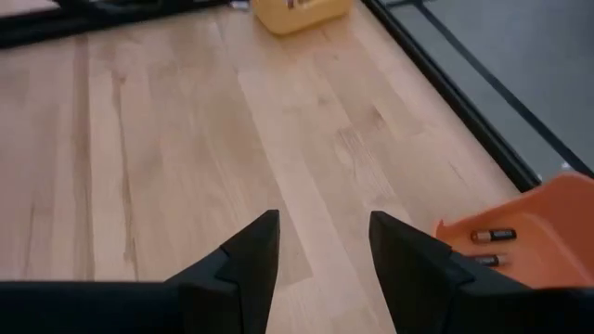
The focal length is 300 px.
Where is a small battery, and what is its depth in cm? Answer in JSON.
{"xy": [499, 235], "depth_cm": 34.9}
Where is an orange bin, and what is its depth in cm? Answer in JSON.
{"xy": [549, 216], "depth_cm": 35.1}
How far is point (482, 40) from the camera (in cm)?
194.4
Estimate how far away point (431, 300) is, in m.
0.067
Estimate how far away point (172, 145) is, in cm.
43.1
